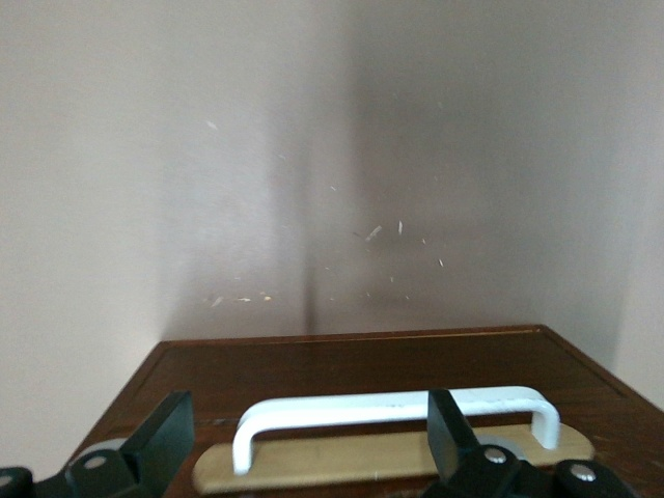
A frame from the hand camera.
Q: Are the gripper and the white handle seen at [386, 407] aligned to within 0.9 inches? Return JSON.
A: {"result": false}
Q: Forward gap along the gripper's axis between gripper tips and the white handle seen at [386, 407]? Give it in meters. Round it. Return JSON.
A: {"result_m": 0.03}
